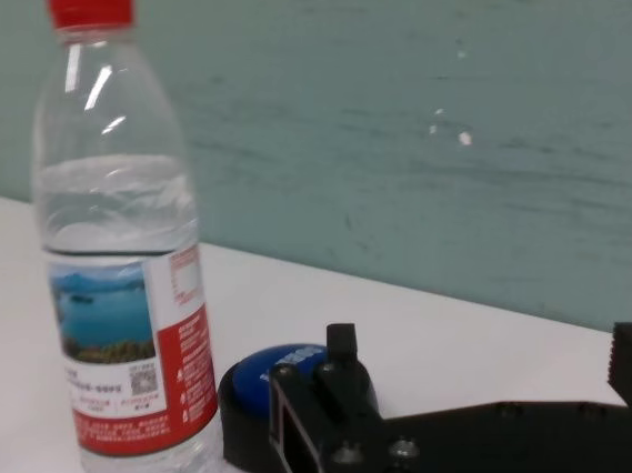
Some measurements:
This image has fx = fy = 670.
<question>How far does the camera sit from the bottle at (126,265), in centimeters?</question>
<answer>About 26.2 cm</answer>
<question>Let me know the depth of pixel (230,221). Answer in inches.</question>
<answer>About 26.2 in</answer>
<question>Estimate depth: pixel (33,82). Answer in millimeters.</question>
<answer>About 823 mm</answer>
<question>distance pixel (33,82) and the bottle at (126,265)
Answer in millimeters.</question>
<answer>About 652 mm</answer>
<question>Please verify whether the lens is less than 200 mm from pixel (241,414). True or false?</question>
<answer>False</answer>
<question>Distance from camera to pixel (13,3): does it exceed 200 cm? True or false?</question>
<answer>False</answer>
